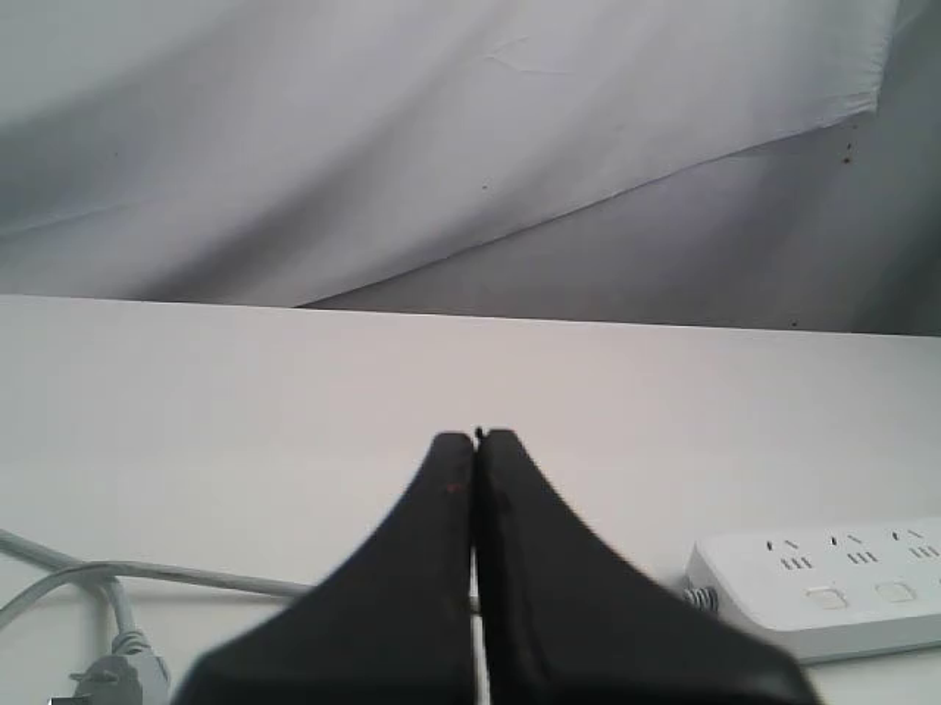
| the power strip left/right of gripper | right |
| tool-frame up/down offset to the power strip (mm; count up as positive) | -188 |
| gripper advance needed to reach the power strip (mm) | 197 |
